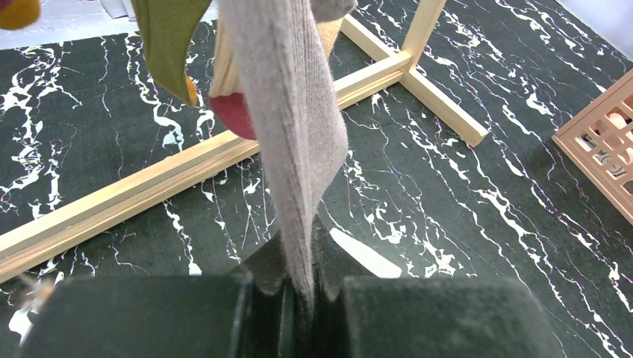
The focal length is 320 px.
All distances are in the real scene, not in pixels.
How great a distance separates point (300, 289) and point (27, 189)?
352 mm

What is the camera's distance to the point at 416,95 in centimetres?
42.1

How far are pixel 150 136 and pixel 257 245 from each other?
0.571 ft

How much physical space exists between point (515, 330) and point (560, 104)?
0.545 m

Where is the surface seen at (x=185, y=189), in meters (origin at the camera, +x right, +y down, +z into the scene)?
(-0.123, 0.007, 0.316)

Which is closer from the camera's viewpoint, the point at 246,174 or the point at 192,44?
the point at 246,174

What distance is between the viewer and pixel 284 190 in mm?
72

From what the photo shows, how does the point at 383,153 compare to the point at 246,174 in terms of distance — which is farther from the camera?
the point at 383,153

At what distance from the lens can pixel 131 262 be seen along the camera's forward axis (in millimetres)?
281

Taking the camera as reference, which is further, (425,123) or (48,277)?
(425,123)

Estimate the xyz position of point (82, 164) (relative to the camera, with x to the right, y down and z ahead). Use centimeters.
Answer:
(-23.2, -1.8, 32.4)

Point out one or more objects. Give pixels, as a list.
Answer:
- grey sock [295, 134]

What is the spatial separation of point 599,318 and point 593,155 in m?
0.187

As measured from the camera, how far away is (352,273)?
3.15 inches

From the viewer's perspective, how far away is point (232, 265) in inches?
11.38

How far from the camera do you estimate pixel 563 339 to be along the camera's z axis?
0.933 feet

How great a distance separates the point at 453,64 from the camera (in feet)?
1.533

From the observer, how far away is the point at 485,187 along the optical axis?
0.361m
